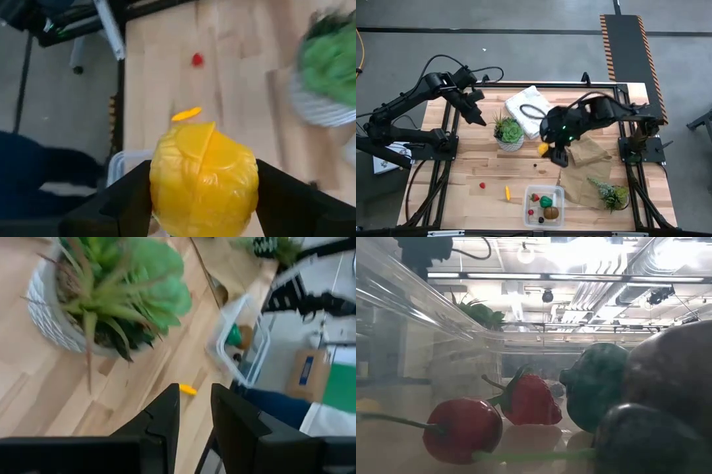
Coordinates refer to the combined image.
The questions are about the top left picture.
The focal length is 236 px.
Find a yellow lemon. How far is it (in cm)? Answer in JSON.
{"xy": [204, 185], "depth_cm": 8.2}
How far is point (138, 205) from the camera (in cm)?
8.0
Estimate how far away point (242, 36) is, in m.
0.496
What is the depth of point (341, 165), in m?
0.381
